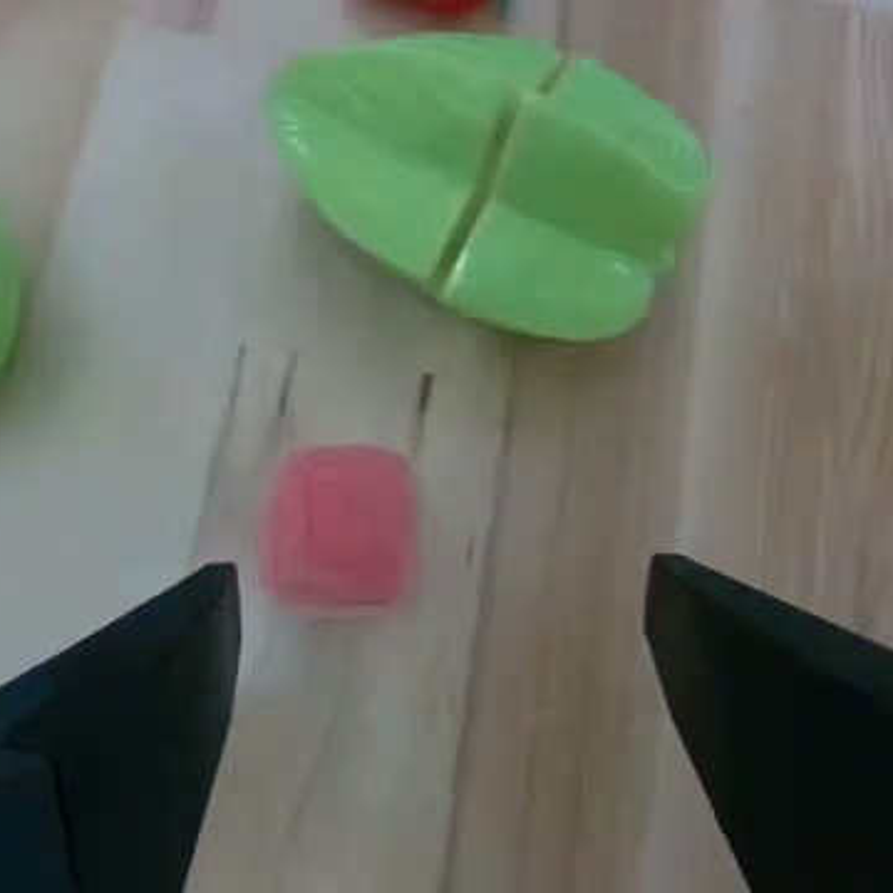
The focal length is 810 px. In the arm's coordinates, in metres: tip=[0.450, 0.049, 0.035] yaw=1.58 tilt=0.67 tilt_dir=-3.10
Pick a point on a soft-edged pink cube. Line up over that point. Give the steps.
Soft-edged pink cube: at (338, 527)
Where the gripper would land: (429, 624)
Offset right in the image ≈ -0.015 m
Offset up in the image ≈ 0.013 m
Image right, in the arm's axes = (cos(yaw), sin(yaw)) = (cos(1.58), sin(1.58)) = (-0.009, 1.000)
Image up, in the arm's axes = (-sin(yaw), cos(yaw)) = (-1.000, -0.009)
Move = offset right * image right + offset up * image up = -0.015 * (-0.009, 1.000) + 0.013 * (-1.000, -0.009) = (-0.013, -0.015) m
New position = tip + move = (0.450, 0.049) + (-0.013, -0.015) = (0.437, 0.034) m
Distance to move = sqrt((-0.013)^2 + (-0.015)^2) = 0.01985 m
Lined up already (within 0.02 m)? 0.01985 < 0.02, so yes
